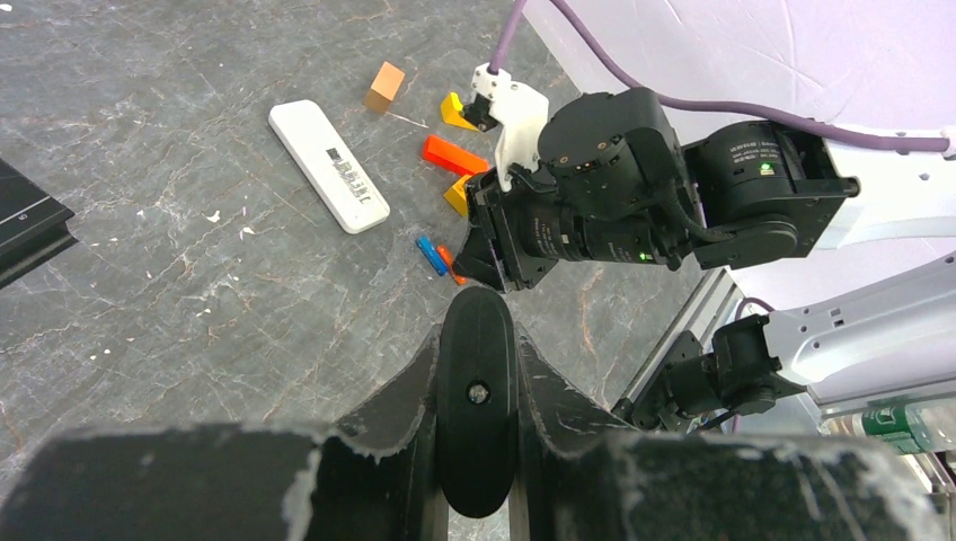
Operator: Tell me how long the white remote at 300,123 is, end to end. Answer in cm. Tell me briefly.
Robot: From one end to the other, the white remote at 300,123 is roughly 13.2 cm.
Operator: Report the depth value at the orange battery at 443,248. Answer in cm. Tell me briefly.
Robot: Seen from the camera, the orange battery at 443,248 lies at a depth of 47.1 cm.
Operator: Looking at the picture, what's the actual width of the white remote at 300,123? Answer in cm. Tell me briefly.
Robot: The white remote at 300,123 measures 4.5 cm across.
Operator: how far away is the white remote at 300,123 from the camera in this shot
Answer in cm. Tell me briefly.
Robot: The distance between the lens and the white remote at 300,123 is 42.4 cm.
